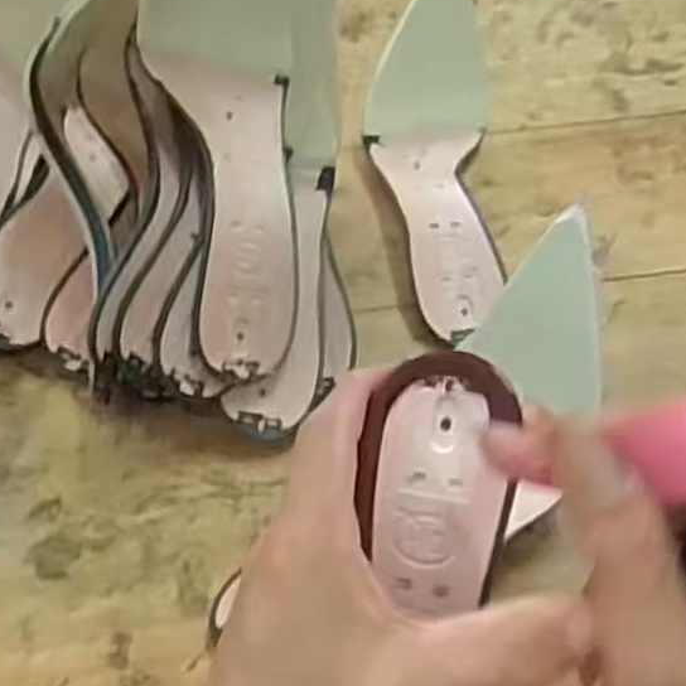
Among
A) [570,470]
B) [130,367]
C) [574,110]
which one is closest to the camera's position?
[570,470]

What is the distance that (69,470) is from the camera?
459 mm

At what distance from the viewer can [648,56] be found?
620mm

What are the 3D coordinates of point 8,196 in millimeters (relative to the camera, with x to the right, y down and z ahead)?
(-167, -73, 493)

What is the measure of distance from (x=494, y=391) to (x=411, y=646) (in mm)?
84

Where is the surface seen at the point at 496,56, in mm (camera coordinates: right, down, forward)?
(98, -183, 615)

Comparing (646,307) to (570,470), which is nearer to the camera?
(570,470)

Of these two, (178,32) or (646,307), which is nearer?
(178,32)

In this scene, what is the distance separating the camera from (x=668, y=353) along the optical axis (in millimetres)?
488

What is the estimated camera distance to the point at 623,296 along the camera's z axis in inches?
20.18

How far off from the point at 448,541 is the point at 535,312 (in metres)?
0.149

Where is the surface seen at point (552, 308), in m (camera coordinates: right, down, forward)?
(0.089, -0.015, 0.403)

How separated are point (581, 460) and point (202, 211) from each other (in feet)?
0.797

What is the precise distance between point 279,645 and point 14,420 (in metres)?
0.274

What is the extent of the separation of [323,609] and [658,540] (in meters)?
0.089

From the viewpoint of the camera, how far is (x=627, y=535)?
24.4 centimetres

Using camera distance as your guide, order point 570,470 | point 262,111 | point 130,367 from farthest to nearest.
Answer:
point 262,111 > point 130,367 > point 570,470

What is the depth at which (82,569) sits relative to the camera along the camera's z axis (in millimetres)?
432

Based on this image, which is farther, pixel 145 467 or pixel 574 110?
pixel 574 110

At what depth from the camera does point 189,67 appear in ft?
1.474

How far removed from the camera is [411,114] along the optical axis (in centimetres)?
55.9

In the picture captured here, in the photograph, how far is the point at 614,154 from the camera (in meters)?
0.568
